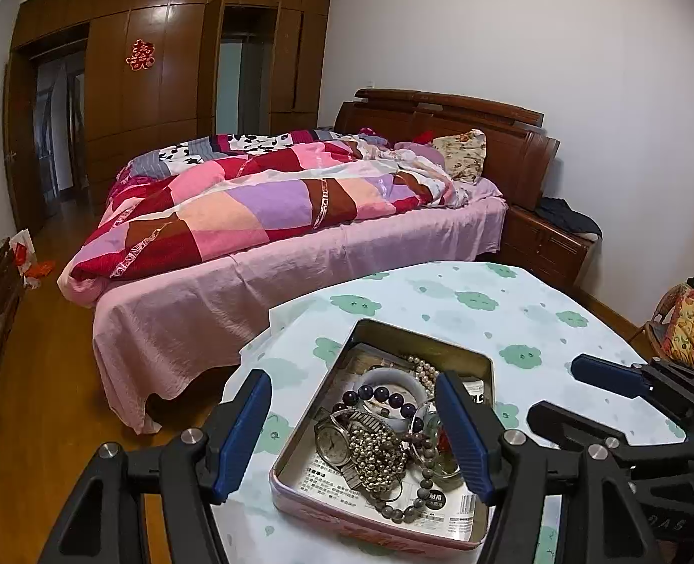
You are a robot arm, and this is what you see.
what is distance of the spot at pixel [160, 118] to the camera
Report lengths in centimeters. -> 228.5 centimeters or so.
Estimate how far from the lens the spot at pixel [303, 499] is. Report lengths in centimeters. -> It's about 14.8 centimeters away.
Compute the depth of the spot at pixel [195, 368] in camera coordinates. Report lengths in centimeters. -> That's 78.5 centimeters.
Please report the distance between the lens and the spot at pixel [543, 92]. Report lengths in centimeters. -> Depth: 140.1 centimeters.
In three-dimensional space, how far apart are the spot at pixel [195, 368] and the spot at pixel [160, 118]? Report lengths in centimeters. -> Estimated: 275.6 centimeters.
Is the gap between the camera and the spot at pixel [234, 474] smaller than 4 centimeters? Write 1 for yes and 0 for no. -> 0
